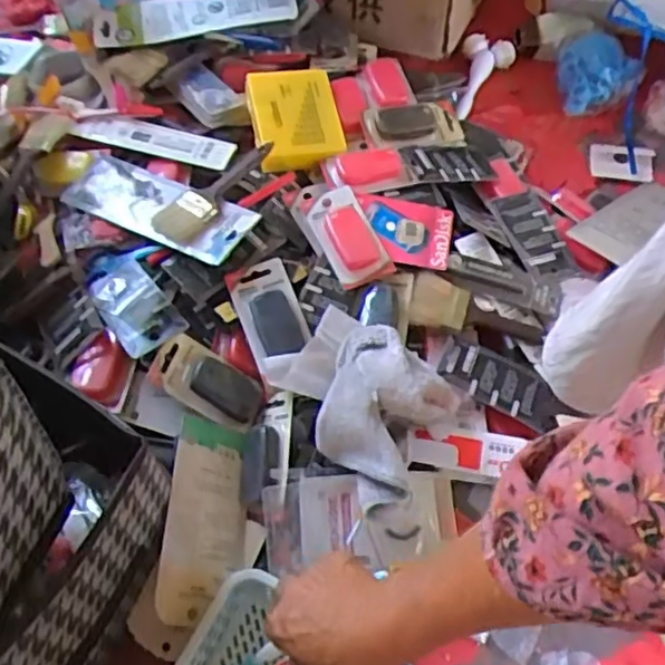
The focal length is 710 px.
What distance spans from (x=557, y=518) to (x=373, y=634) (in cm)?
16.0

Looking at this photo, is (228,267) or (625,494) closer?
(625,494)

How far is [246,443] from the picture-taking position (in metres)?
0.617

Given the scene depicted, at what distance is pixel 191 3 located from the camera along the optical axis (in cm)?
81.9

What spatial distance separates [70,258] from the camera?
0.672 meters

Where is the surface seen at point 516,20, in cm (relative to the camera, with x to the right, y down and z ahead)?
(26.5, -45.1, 102.1)

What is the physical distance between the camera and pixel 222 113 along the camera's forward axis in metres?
0.762

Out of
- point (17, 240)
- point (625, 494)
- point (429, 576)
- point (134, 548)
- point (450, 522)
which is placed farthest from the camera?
point (17, 240)

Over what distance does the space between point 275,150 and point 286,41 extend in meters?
0.165

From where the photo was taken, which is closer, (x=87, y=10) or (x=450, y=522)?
(x=450, y=522)

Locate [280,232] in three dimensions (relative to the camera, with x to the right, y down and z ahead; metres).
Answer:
(-0.051, -0.099, 0.699)

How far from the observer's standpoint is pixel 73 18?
2.644ft

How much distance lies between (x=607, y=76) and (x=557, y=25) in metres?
0.101

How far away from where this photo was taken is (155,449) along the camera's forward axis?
62.0cm

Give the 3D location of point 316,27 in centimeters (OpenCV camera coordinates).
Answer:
(-1.9, -35.8, 82.8)

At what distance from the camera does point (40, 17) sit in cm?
96.8

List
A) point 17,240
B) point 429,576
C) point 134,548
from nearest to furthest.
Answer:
point 429,576 < point 134,548 < point 17,240

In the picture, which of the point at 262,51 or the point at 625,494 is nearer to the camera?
the point at 625,494

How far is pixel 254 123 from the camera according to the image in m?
0.757

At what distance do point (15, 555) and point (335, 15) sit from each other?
27.14 inches

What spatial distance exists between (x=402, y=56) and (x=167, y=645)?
71.9cm

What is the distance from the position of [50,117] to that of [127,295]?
9.77 inches

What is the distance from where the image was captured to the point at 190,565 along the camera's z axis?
55.7 centimetres
